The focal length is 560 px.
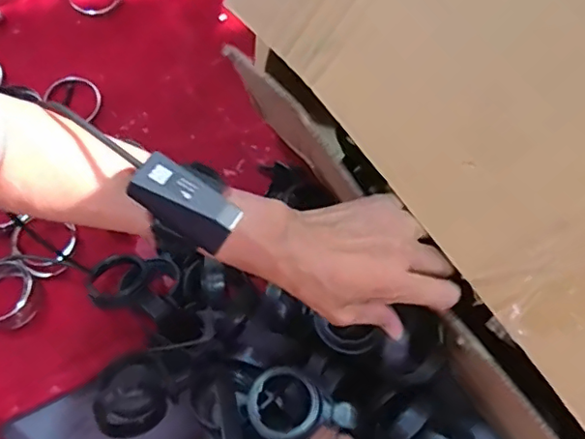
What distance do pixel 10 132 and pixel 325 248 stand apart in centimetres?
22.1

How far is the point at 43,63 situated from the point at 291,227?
496 mm

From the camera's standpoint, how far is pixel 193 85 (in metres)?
0.731

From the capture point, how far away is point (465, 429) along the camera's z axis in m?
0.621

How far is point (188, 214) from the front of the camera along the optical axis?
33.6 cm

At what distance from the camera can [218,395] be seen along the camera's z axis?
0.571 meters

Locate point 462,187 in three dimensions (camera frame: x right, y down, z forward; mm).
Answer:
(113, -21, 387)

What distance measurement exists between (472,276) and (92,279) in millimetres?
413

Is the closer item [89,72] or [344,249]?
[344,249]

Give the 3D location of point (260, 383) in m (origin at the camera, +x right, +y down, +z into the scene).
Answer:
(-0.032, 0.159, 0.535)

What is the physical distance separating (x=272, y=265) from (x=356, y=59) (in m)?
0.159

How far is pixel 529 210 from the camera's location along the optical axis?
1.174 ft

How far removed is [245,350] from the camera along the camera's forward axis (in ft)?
1.883

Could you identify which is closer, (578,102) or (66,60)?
(578,102)

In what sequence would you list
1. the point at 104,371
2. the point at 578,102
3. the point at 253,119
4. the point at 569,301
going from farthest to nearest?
the point at 253,119 → the point at 104,371 → the point at 569,301 → the point at 578,102

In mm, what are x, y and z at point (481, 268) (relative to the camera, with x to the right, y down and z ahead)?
(126, 33, 387)

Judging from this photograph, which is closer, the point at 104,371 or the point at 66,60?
the point at 104,371

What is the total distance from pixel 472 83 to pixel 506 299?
14.3 cm

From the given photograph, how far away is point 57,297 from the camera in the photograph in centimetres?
62.2

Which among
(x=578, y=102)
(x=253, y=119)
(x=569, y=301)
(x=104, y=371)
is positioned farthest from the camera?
(x=253, y=119)

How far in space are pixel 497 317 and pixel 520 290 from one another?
0.027m

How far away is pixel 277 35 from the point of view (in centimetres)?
42.8

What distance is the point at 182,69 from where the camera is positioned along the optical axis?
0.741 meters
